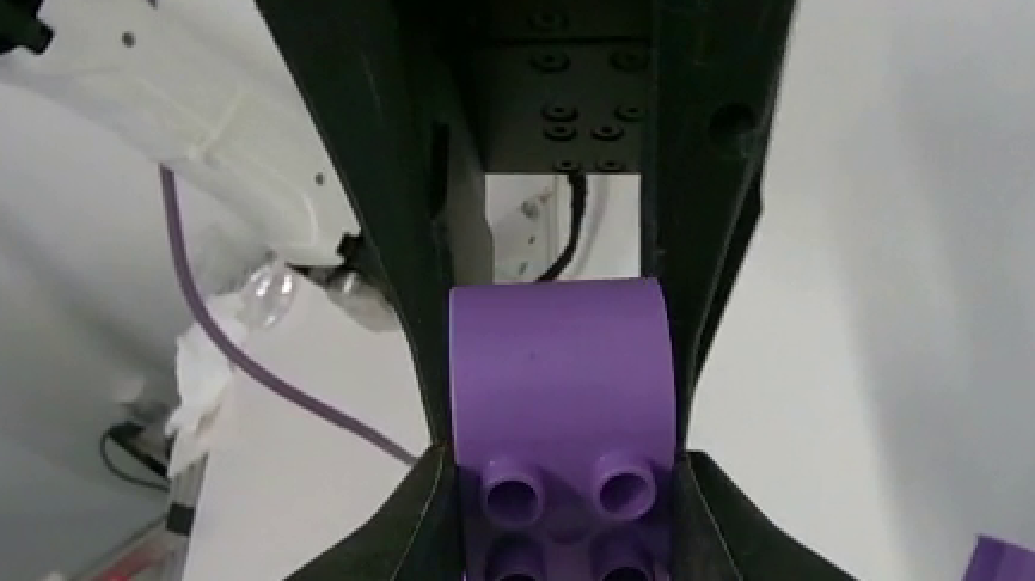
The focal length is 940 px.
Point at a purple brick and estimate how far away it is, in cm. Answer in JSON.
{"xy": [560, 376], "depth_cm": 13.1}
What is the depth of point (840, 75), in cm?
52.8
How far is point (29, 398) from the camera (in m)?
1.364
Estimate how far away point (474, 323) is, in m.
0.134
